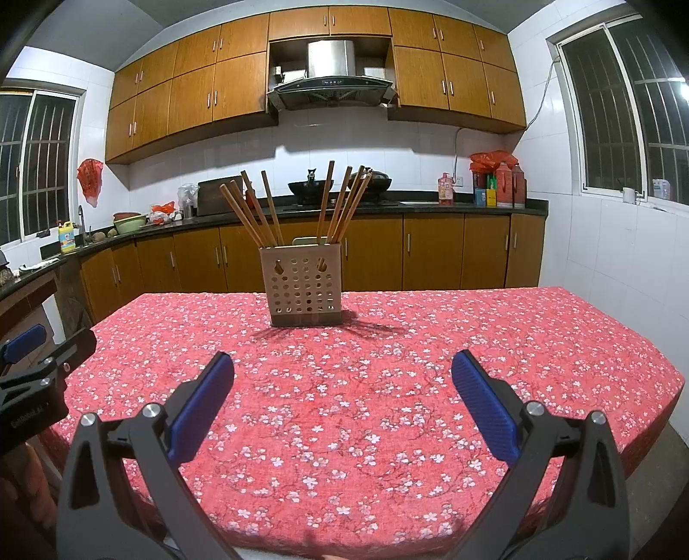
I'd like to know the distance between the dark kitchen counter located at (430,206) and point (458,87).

Looks like 101.9 cm.

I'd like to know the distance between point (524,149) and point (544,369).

Looks like 221.0 cm.

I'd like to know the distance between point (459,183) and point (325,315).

Looks like 207.2 cm.

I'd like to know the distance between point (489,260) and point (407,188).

Looks like 87.8 cm.

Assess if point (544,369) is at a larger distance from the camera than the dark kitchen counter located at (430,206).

No.

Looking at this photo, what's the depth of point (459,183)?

The camera is 201.7 cm from point (459,183).

